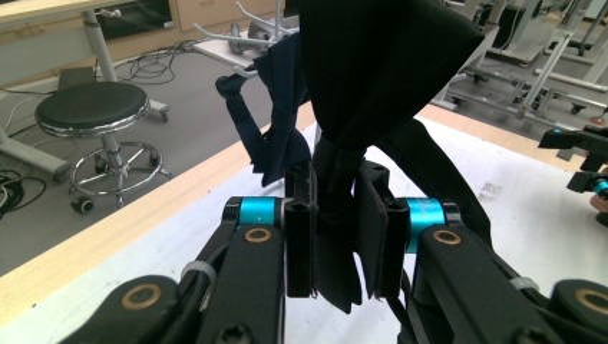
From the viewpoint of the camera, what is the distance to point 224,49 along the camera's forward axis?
2465mm

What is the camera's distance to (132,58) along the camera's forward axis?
2.288 meters

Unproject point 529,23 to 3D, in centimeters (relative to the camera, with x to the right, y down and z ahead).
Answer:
(231.6, -152.1, 316.7)

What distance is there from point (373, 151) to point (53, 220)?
1226mm

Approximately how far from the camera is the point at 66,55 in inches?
58.98

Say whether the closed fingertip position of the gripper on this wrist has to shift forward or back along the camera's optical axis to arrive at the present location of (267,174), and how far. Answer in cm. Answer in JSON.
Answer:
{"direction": "forward", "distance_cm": 13.7}

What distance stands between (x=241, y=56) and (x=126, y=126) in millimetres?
1587

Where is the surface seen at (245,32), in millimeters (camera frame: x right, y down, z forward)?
(-516, -1237, 2749)

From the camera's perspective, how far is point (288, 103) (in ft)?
0.672

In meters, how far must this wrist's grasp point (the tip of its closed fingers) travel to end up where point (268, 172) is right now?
0.141

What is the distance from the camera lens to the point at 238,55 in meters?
2.399

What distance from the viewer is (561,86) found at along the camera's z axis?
7.927 ft

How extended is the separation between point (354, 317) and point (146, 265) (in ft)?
0.703

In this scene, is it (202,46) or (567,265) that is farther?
(202,46)

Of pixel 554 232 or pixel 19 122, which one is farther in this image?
pixel 19 122

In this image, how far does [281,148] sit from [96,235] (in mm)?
279

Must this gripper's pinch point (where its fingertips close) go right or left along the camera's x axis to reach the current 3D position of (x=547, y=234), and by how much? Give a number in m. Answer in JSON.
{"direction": "right", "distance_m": 0.295}

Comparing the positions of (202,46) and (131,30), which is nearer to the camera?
(131,30)

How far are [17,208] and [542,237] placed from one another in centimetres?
157.6

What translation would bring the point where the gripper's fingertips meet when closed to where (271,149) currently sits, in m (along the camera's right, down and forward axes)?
(-0.034, -0.024, 0.124)

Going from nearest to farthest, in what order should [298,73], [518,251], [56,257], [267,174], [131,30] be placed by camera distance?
[298,73] → [267,174] → [56,257] → [518,251] → [131,30]

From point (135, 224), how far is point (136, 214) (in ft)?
0.056

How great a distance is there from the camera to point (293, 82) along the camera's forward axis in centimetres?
19.8

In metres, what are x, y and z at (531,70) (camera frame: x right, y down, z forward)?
(1.941, -0.862, 2.637)

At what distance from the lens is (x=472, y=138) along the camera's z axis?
54.7cm

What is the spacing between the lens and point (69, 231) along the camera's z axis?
3.593 feet

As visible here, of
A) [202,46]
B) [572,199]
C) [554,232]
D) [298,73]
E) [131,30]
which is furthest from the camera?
[202,46]
